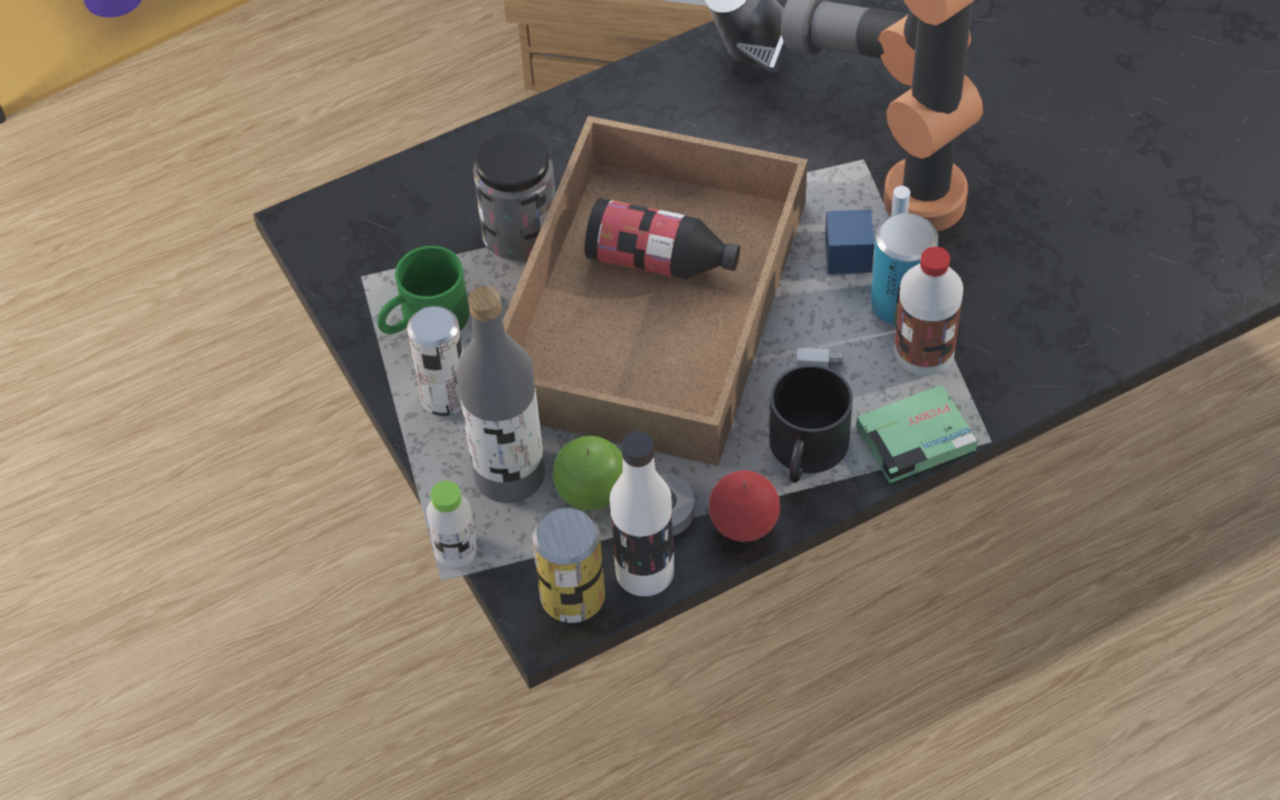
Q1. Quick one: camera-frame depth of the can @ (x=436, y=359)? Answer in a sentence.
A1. The depth is 7.6 feet.

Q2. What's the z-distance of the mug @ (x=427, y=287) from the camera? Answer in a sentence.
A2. That's 8.2 feet.

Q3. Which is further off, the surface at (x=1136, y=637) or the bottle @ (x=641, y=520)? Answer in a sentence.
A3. The surface at (x=1136, y=637) sits farther back.

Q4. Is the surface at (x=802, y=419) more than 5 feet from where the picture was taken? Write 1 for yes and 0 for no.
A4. 1

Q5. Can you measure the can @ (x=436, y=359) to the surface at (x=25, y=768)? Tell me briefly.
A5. ~3.3 feet

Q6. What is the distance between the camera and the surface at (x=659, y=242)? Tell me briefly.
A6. 8.1 feet or so.

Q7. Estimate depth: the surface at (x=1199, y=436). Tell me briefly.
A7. Looks like 10.5 feet.

